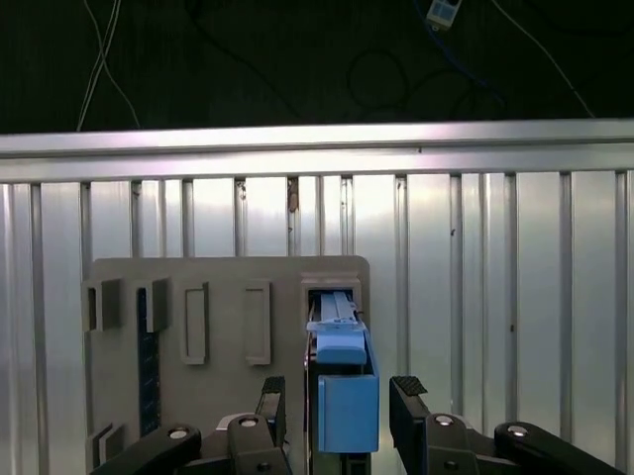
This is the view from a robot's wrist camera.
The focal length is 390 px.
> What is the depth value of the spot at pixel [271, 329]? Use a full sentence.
The spot at pixel [271, 329] has a depth from the camera of 0.284 m.
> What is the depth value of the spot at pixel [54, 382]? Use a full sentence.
The spot at pixel [54, 382] has a depth from the camera of 0.302 m.
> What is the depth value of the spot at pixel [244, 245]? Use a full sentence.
The spot at pixel [244, 245] has a depth from the camera of 0.296 m.
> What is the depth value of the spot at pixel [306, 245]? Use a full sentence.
The spot at pixel [306, 245] has a depth from the camera of 0.293 m.
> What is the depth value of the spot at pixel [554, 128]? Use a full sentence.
The spot at pixel [554, 128] has a depth from the camera of 0.282 m.
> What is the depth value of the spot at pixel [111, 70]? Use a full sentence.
The spot at pixel [111, 70] has a depth from the camera of 1.144 m.
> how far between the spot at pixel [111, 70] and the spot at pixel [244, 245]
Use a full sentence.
The distance separating the spot at pixel [111, 70] and the spot at pixel [244, 245] is roughly 1.128 m.
